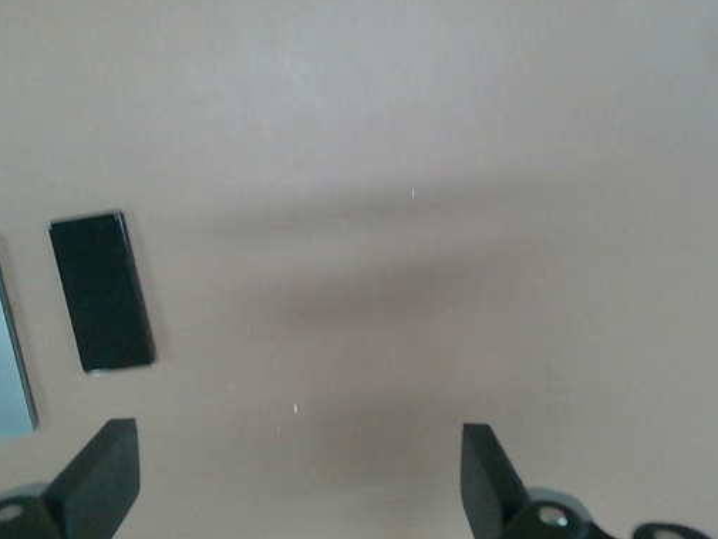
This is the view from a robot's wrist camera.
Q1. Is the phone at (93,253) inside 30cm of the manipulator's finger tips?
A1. no

